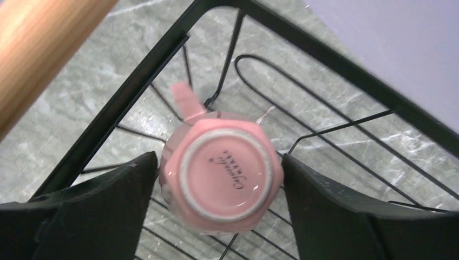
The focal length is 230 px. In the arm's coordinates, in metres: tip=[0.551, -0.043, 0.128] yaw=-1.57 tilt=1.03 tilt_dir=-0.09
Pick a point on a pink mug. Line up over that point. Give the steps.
Pink mug: at (222, 173)
Going straight down, the gripper lands at: (219, 158)
Error right in the picture ≈ -0.002 m
Error up in the picture ≈ -0.007 m
Picture right, in the arm's axes = (cos(yaw), sin(yaw)) = (cos(-1.57), sin(-1.57)) = (0.001, -1.000)
Picture up, in the arm's axes = (-sin(yaw), cos(yaw)) = (1.000, 0.001)
Move = error right * picture right + error up * picture up = -0.002 * (0.001, -1.000) + (-0.007) * (1.000, 0.001) = (-0.007, 0.002) m
Goal = tip + move = (0.551, -0.043) + (-0.007, 0.002) = (0.544, -0.041) m
Distance to move = sqrt((-0.007)^2 + 0.002^2) = 0.007 m
Lined up to begin with (within 0.02 m)? 0.007 < 0.02, so yes
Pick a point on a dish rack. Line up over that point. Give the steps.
Dish rack: at (171, 44)
Going straight down, the gripper lands at: (219, 158)
Error right in the picture ≈ -0.030 m
Error up in the picture ≈ 0.061 m
Picture right, in the arm's axes = (cos(yaw), sin(yaw)) = (cos(-1.57), sin(-1.57)) = (0.001, -1.000)
Picture up, in the arm's axes = (-sin(yaw), cos(yaw)) = (1.000, 0.001)
Move = error right * picture right + error up * picture up = -0.030 * (0.001, -1.000) + 0.061 * (1.000, 0.001) = (0.061, 0.030) m
Goal = tip + move = (0.551, -0.043) + (0.061, 0.030) = (0.612, -0.013) m
Distance to move = sqrt(0.061^2 + 0.030^2) = 0.068 m
Lined up to begin with (within 0.02 m)? 0.068 >= 0.02, so no
